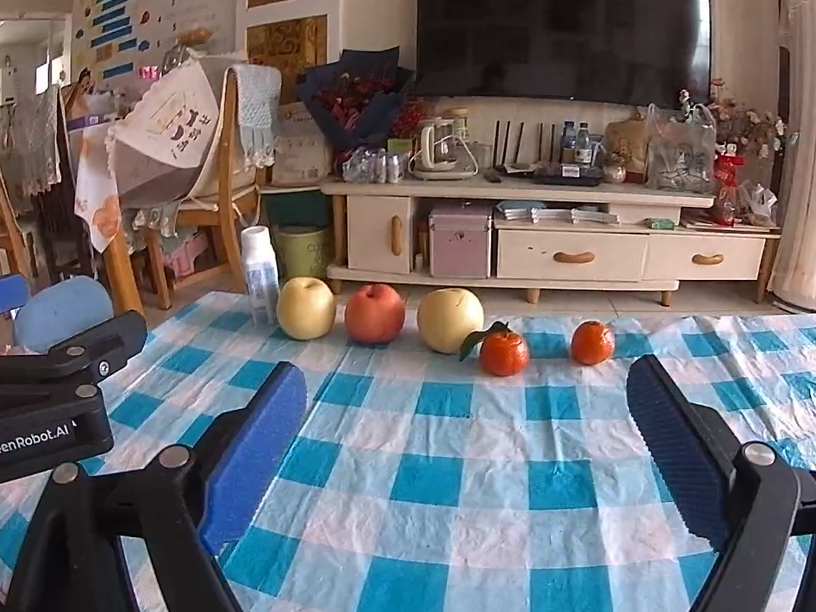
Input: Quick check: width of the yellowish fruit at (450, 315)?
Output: 8.1 cm.
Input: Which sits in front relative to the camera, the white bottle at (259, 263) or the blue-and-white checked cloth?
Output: The blue-and-white checked cloth.
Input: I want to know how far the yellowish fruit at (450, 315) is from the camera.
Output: 49.4 cm.
